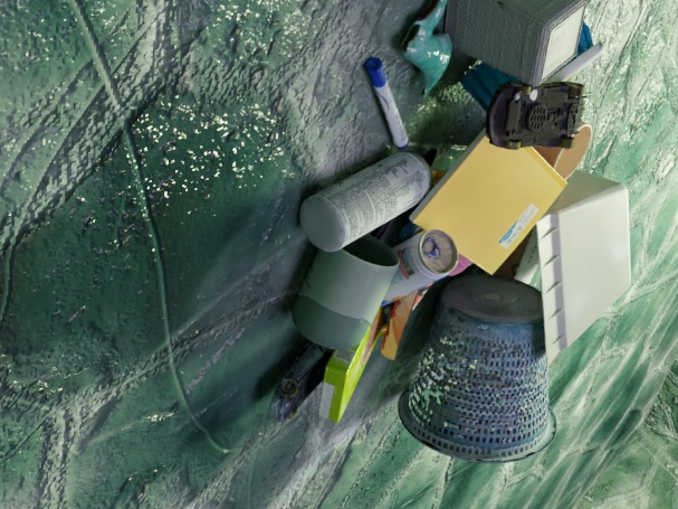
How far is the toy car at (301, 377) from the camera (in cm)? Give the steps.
Endpoints: (324, 348), (274, 418)
Physical size ~ 9.5 cm
Size in pixels = sqrt((324 - 274)**2 + (418 - 348)**2) = 86 px
Focal length ~ 1020 px
Depth = focal length * physical size / size in pixels = 1020 * 9.5 / 86 = 112.7 cm
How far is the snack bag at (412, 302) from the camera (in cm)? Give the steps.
Endpoints: (446, 174), (387, 358)
Physical size ~ 22.6 cm
Size in pixels = sqrt((446 - 387)**2 + (358 - 174)**2) = 193 px
Depth = focal length * physical size / size in pixels = 1020 * 22.6 / 193 = 119.4 cm
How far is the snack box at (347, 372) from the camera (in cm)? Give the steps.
Endpoints: (378, 309), (327, 418)
Physical size ~ 13.6 cm
Size in pixels = sqrt((378 - 327)**2 + (418 - 309)**2) = 120 px
Depth = focal length * physical size / size in pixels = 1020 * 13.6 / 120 = 115.6 cm
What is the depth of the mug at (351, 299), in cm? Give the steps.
Endpoints: (368, 235), (318, 345)
Physical size ~ 12.6 cm
Size in pixels = sqrt((368 - 318)**2 + (345 - 235)**2) = 121 px
Depth = focal length * physical size / size in pixels = 1020 * 12.6 / 121 = 106.2 cm
